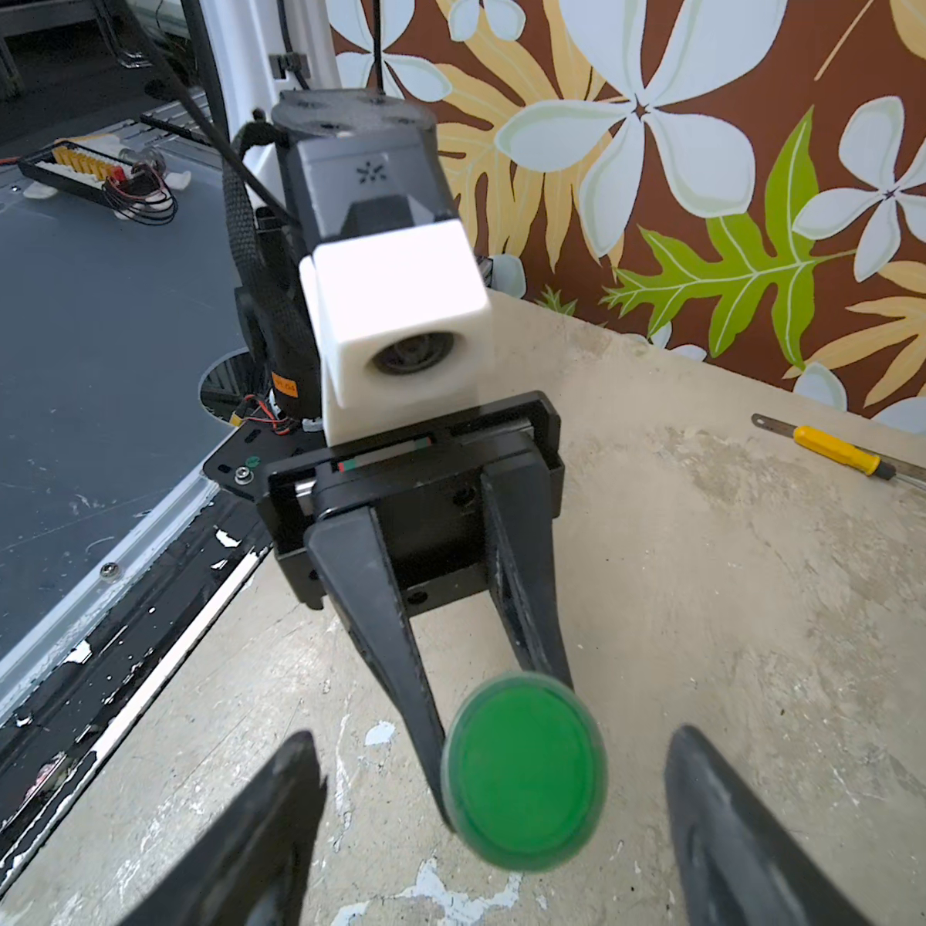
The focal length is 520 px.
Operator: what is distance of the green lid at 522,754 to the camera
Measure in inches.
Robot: 4.1
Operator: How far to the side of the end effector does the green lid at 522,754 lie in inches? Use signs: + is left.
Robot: -0.2
